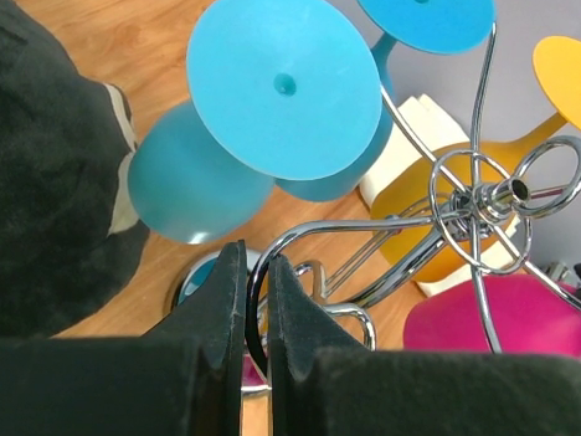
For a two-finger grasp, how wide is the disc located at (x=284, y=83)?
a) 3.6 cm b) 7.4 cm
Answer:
b) 7.4 cm
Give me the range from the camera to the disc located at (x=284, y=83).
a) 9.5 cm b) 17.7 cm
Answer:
b) 17.7 cm
